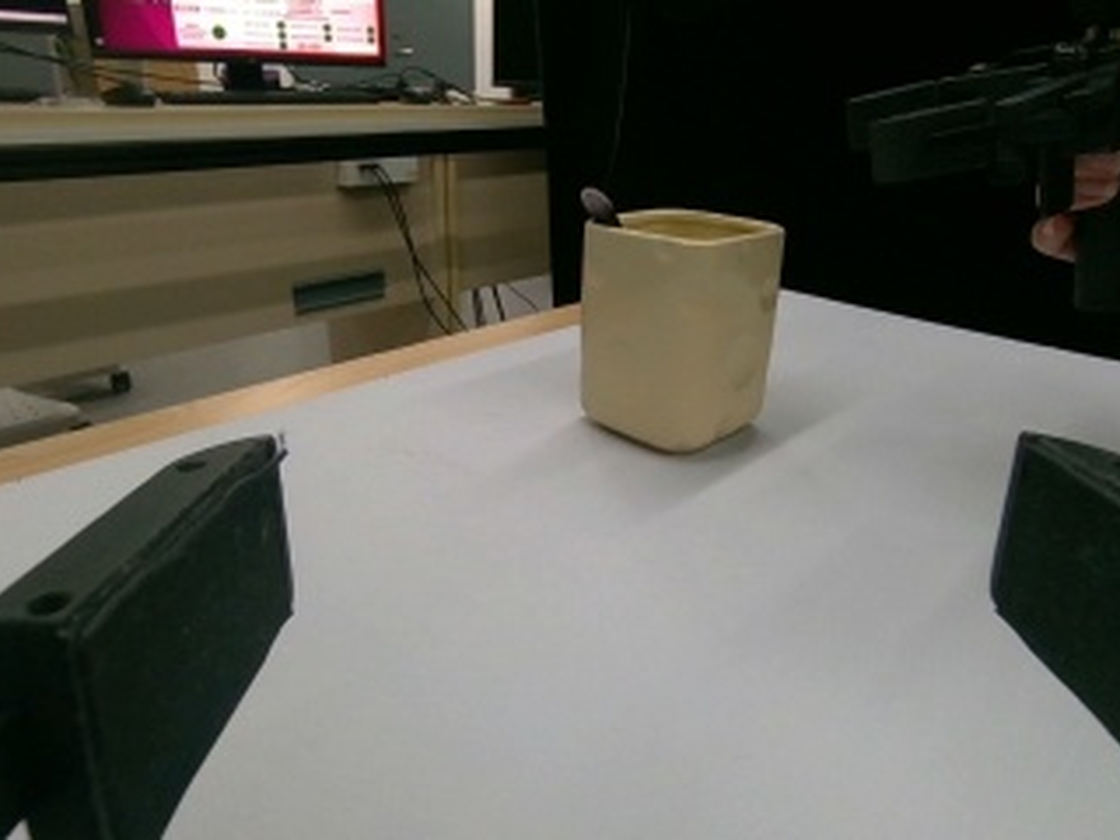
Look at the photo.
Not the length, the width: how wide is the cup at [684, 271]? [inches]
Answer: Roughly 3.8 in.
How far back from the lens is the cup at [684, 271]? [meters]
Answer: 0.344 m.
